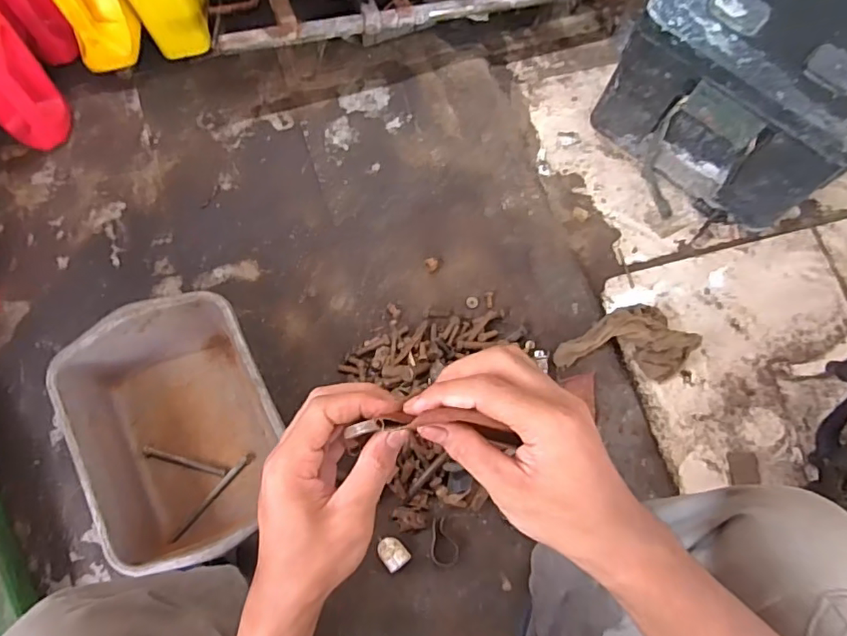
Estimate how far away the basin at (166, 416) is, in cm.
78.4
